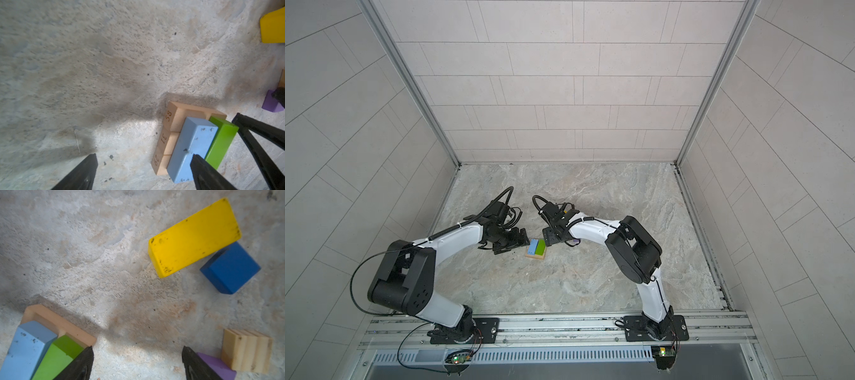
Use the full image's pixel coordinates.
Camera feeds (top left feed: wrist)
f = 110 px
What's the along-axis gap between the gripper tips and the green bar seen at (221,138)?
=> 0.023 m
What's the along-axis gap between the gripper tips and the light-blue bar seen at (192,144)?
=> 0.012 m
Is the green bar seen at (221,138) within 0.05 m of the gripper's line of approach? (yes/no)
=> no
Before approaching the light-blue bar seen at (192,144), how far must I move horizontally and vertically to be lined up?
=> right 0.045 m, up 0.003 m
